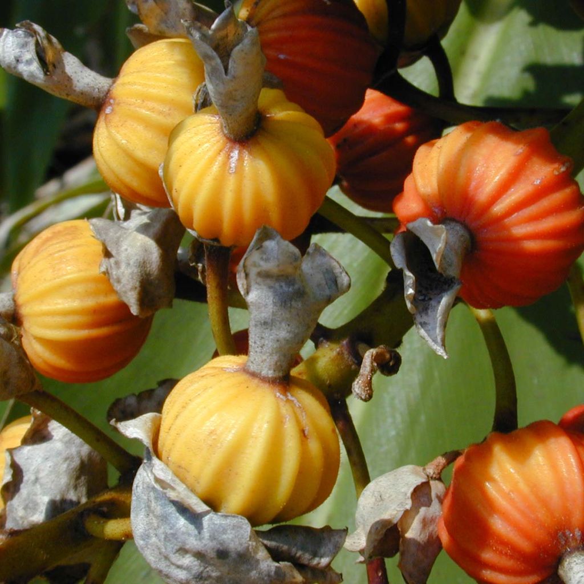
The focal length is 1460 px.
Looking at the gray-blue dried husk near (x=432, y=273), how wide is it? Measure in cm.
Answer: about 0.6 centimeters
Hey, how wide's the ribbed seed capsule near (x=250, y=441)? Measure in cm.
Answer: about 2.1 centimeters
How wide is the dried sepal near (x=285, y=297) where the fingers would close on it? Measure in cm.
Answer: about 1.0 centimeters
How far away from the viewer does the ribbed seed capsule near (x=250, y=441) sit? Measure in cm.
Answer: about 16.0 centimeters
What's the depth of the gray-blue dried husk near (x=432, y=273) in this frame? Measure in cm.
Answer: about 17.1 centimeters
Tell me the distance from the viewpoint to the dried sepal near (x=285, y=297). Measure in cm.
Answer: about 16.3 centimeters
